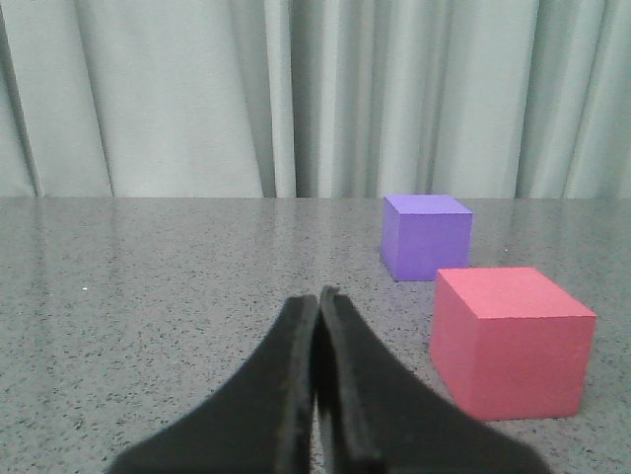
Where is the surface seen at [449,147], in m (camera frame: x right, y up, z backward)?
(0.187, 0.095, -0.684)

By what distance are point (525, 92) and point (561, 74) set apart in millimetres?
50

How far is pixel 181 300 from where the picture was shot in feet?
1.206

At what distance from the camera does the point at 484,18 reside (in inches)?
24.39

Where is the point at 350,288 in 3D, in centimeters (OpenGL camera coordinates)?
(2.8, -6.0, -39.3)

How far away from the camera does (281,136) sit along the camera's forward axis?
2.084 ft

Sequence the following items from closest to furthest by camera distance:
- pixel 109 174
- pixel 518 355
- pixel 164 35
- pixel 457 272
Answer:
pixel 518 355
pixel 457 272
pixel 164 35
pixel 109 174

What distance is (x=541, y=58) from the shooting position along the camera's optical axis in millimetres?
649

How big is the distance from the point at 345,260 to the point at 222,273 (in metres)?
0.114

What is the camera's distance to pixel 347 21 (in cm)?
60.8

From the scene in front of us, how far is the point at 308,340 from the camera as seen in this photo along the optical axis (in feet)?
0.310

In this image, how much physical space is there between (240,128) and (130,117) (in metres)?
0.138

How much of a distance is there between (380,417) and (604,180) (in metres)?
0.749

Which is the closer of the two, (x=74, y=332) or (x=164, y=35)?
(x=74, y=332)

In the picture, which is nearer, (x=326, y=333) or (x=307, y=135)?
(x=326, y=333)

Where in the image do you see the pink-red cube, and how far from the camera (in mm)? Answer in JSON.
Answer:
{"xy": [513, 341], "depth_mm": 236}

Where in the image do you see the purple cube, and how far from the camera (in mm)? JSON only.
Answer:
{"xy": [426, 236], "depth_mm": 397}

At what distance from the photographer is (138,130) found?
627mm

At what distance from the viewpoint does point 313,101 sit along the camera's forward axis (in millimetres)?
651
